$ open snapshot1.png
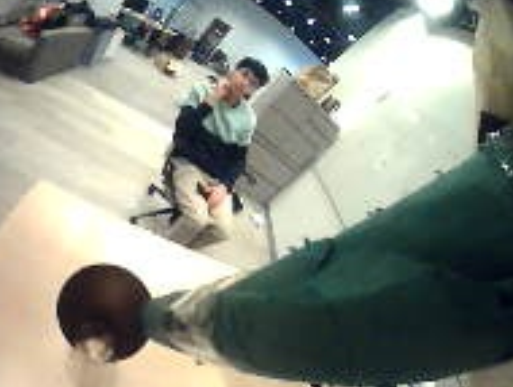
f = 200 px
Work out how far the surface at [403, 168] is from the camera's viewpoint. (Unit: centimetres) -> 138 centimetres
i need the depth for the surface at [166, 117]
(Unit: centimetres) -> 253 centimetres
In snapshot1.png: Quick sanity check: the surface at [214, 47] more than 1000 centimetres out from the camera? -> no
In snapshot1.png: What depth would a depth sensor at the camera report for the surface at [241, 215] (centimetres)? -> 221 centimetres
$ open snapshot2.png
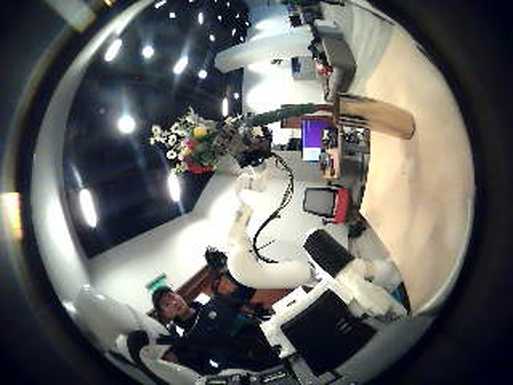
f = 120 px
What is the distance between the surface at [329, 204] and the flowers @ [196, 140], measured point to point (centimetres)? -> 194 centimetres
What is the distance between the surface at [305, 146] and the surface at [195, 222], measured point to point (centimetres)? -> 257 centimetres
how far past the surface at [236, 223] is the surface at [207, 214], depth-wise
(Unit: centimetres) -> 202 centimetres
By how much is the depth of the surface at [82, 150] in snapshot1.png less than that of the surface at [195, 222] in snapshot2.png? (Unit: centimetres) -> 108 centimetres
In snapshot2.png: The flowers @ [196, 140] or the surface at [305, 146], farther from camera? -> the surface at [305, 146]
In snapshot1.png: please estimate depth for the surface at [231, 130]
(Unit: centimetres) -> 118 centimetres
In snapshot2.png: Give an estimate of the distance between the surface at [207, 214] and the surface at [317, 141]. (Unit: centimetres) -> 257 centimetres
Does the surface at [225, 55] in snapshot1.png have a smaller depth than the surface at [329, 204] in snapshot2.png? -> no
